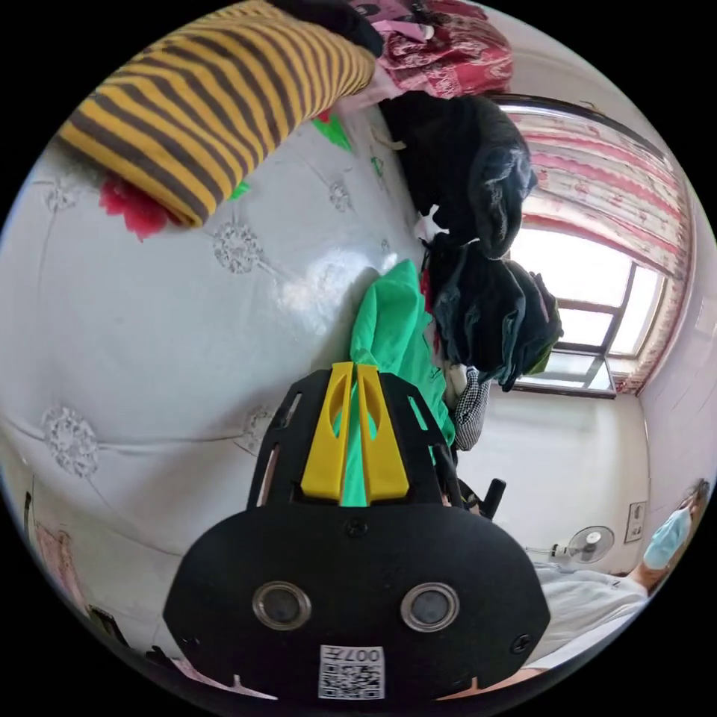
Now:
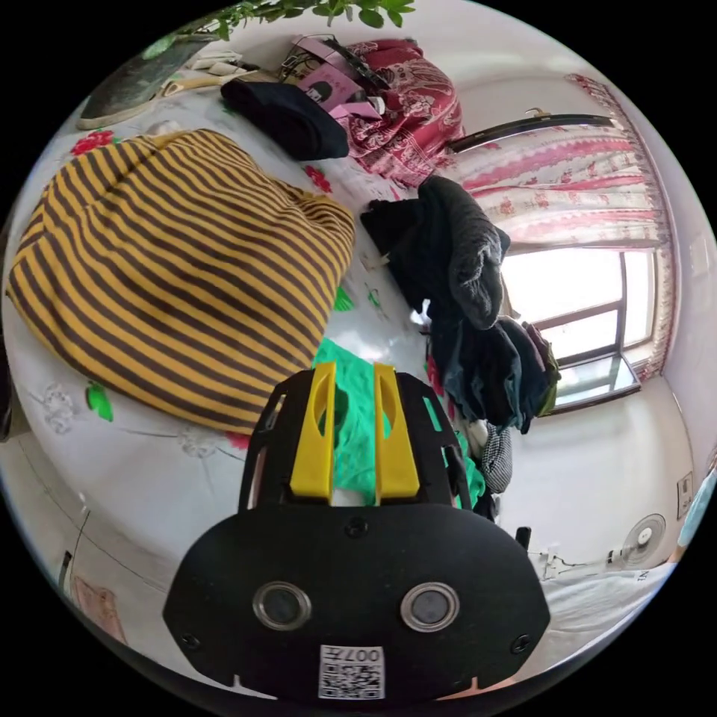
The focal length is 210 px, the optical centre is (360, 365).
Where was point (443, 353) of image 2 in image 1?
[440, 273]
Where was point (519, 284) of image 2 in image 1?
[527, 253]
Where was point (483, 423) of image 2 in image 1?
[465, 369]
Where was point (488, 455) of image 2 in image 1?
[463, 405]
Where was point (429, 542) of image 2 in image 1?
on the gripper
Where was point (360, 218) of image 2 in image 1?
[378, 104]
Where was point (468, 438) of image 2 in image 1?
[445, 382]
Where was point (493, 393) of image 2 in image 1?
[486, 333]
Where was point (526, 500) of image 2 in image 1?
[481, 467]
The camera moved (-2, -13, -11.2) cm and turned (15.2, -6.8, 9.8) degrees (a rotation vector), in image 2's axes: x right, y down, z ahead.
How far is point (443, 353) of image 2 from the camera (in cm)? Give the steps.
In image 1: (440, 273)
Lens distortion: too large to triangulate
Depth by eye ≈ 73.4 cm
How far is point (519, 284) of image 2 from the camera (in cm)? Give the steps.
In image 1: (527, 253)
Lens distortion: too large to triangulate
Depth by eye ≈ 175.1 cm
